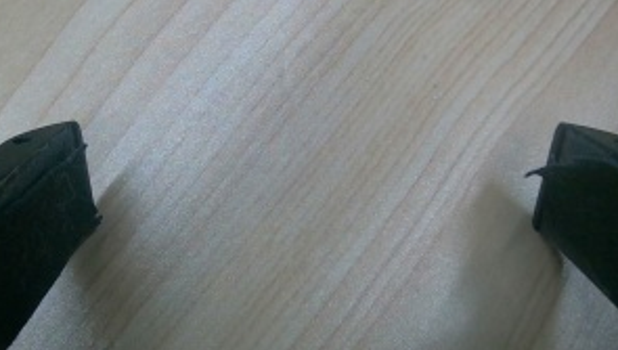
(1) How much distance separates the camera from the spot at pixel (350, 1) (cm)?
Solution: Depth: 11.8 cm.
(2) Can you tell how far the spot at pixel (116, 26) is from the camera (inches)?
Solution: It's roughly 4.4 in from the lens.
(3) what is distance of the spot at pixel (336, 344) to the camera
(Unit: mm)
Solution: It's 91 mm away.
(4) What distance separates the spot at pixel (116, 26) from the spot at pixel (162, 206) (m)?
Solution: 0.050 m
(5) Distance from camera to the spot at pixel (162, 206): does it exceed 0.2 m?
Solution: Nope.
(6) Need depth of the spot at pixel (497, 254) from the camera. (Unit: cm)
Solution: It's roughly 9.9 cm from the lens.
